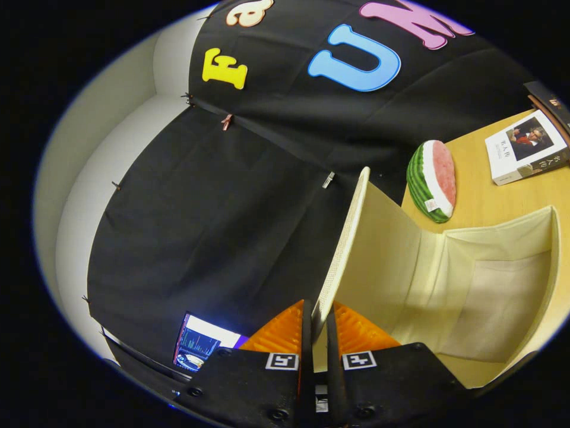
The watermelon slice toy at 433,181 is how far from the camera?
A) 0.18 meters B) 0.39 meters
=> B
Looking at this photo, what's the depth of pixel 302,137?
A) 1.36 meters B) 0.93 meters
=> B
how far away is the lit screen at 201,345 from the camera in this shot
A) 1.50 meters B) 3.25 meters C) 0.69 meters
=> C
